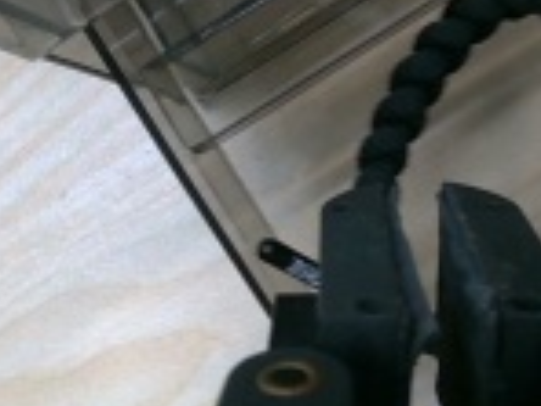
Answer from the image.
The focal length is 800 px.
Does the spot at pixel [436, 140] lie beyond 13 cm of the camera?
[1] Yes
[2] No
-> 1
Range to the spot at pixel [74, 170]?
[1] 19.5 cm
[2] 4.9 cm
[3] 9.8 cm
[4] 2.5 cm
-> 1
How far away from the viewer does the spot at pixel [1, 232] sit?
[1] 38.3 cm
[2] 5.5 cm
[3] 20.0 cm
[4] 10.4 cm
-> 3
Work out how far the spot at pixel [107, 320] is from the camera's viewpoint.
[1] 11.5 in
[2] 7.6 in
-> 2
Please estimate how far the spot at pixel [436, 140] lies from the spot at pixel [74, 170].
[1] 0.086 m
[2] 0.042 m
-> 1
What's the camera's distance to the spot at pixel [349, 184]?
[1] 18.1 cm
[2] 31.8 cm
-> 1
